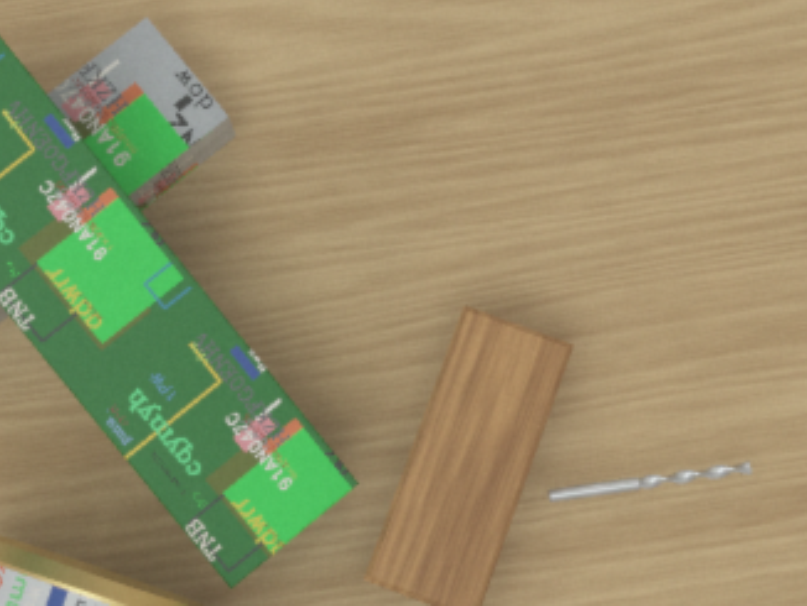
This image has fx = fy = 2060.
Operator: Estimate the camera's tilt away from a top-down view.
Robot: approx. 8 degrees
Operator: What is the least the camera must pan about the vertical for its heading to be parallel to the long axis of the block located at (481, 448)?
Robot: approx. 24 degrees
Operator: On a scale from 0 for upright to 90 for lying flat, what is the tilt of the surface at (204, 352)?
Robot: approx. 75 degrees
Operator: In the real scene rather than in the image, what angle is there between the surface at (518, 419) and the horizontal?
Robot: approx. 0 degrees
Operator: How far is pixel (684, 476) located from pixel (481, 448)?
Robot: approx. 5.9 centimeters
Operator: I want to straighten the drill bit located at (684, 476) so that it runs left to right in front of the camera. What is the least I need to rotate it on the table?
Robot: approx. 8 degrees
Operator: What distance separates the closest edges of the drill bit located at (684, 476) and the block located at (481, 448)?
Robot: approx. 0.7 centimeters
